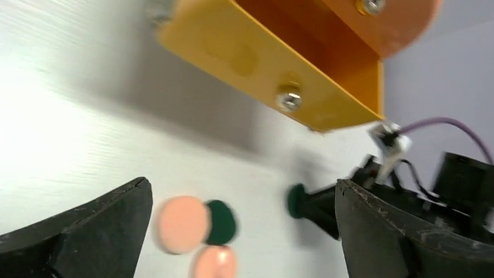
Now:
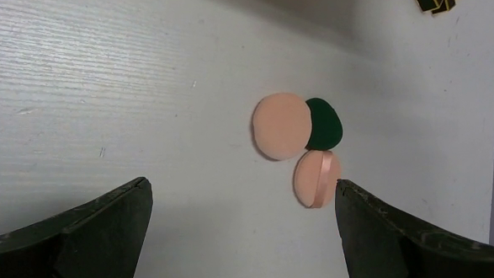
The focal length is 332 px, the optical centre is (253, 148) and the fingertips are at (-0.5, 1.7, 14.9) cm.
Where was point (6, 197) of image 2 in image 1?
out of view
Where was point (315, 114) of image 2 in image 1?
[214, 214]
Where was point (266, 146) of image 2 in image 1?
[167, 242]
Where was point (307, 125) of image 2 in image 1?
[206, 223]
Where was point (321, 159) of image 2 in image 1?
[218, 253]
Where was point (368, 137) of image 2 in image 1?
[263, 233]
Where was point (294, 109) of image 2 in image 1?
[194, 209]
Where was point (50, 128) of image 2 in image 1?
out of view
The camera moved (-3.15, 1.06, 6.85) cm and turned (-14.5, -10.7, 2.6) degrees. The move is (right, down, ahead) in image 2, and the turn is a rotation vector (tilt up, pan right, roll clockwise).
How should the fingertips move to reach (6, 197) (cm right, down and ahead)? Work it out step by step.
Match in image 1: out of view, so can't triangulate
Estimated depth ≈ 19.0 cm
Right of the camera ≈ -14.4 cm
Down from the camera ≈ 2.8 cm
From the fingertips = (right, down, depth) − fingertips = (-14.4, 2.8, 19.0) − (-0.5, 1.7, 14.9) = (-13.9, 1.1, 4.1) cm
Would the fingertips close on that exact spot? no
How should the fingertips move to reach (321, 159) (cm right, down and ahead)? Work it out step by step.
Match in image 1: (218, 253)
Lens distortion: small
Without the rotation = (218, 253) rotated by (14.5, 10.7, -2.6) degrees = (283, 165)
Shift in x = 283 − 321 = -38 px
Pixels from centre = 283 − 253 = 30 px
Depth = (focal length × move right − pixels from centre × move ahead) ÷ shift = (332 × (-3.15) − 30 × 6.85) ÷ (-38) = (-1045.8 − 205.5) ÷ (-38) = -1251.3 ÷ (-38) = 32.9 cm
Right of the camera = (x − centre x) × depth ÷ focal length = (321 − 253) × 32.9 ÷ 332 = 6.7 cm
Down from the camera = (y − centre y) × depth ÷ focal length = (159 − 148) × 32.9 ÷ 332 = 1.1 cm
From the fingertips = (right, down, depth) − fingertips = (6.7, 1.1, 32.9) − (-0.5, 1.7, 14.9) = (7.2, -0.6, 18.0) cm
Would the fingertips close on that exact spot? no
